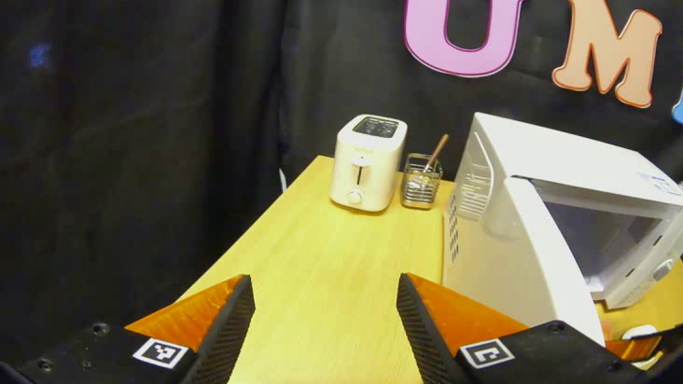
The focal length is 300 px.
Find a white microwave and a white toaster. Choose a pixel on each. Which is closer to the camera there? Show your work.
White microwave: at (521, 241), depth ~ 18.9 cm
White toaster: at (371, 136), depth ~ 56.5 cm
Depths: 18.9 < 56.5
Answer: white microwave
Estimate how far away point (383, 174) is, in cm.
55.0
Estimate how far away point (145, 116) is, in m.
0.419
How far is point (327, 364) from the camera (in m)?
0.258
